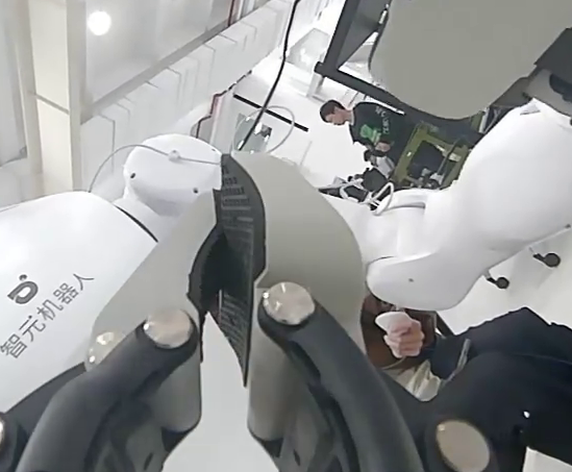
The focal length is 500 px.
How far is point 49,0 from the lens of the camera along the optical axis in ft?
8.944

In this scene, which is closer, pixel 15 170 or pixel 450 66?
pixel 450 66

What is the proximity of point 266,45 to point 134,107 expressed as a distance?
171.9 cm

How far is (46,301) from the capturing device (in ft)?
1.118

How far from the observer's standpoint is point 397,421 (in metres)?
0.073

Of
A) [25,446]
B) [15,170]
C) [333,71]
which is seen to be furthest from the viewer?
[15,170]

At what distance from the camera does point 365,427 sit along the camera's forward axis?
72 mm

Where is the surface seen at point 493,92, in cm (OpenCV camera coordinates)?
(6.0, -4.1, 14.7)

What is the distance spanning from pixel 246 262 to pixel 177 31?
15.025 feet

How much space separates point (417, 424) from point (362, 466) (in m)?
0.013

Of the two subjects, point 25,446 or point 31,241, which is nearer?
point 25,446

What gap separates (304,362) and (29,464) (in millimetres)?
39

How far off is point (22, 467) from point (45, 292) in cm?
30.8

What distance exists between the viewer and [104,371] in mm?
78

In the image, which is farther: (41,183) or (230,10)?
(230,10)

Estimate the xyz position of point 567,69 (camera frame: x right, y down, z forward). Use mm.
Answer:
(83, -48, 147)

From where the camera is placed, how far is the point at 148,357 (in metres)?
0.079

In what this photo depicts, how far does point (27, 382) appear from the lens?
318 mm

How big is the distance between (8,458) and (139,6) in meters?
4.108

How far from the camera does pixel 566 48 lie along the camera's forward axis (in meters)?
0.142

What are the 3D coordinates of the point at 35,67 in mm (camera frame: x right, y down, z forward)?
(-1638, -1070, 3041)

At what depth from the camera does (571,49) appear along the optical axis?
5.61 inches

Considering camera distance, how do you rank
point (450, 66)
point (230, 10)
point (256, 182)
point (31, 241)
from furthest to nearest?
point (230, 10) > point (31, 241) > point (450, 66) > point (256, 182)
